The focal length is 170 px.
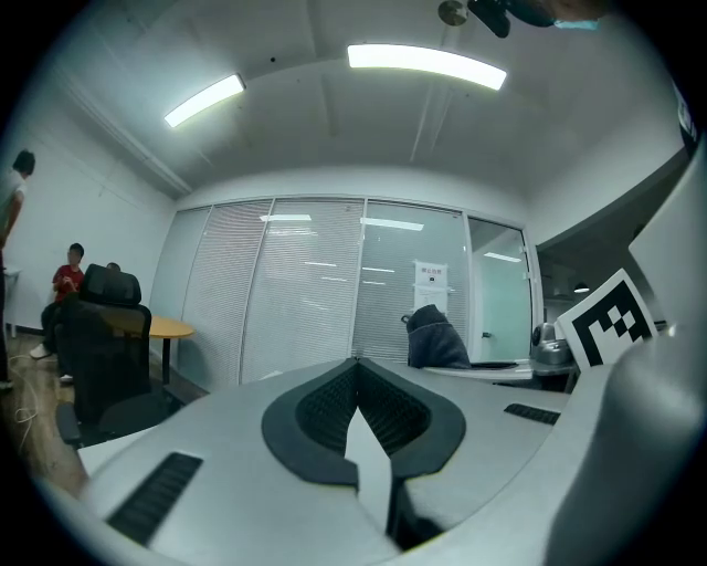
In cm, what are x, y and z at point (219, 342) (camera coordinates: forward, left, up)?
(147.5, 148.2, -69.8)

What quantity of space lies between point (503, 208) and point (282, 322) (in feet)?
9.716

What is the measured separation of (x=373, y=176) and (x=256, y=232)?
1545 millimetres

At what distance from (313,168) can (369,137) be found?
3.185 feet

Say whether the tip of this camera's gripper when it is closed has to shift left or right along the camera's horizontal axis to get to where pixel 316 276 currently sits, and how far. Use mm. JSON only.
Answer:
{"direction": "left", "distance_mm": 380}

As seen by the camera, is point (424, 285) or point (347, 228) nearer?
point (424, 285)

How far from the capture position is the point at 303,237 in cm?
171.0

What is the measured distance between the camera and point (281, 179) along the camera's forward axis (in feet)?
6.310

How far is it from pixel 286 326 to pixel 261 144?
297.1 cm

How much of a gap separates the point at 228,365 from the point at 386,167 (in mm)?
2944

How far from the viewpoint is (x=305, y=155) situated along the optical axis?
200.5cm

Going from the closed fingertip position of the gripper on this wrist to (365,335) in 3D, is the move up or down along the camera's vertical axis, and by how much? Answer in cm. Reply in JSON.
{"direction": "down", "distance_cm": 46.4}

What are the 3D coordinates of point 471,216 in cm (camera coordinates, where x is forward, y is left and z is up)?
(165.5, -135.7, 72.9)

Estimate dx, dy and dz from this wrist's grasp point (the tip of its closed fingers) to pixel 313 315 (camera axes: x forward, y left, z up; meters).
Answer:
(1.416, 0.397, -0.295)

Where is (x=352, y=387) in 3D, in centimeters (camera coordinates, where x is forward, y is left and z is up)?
(9.4, 0.1, -6.8)

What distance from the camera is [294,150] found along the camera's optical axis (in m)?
2.048

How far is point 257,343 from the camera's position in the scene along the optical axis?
1.474 metres

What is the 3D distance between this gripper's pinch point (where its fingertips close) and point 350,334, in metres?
1.442

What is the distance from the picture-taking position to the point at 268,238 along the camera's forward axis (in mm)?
1727

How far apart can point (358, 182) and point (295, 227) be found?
0.904m

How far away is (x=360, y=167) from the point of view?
1.884 meters

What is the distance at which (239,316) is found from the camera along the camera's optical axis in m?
1.532

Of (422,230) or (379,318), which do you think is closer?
(379,318)

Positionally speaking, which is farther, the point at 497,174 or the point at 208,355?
the point at 497,174

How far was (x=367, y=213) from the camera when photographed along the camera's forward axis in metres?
1.739
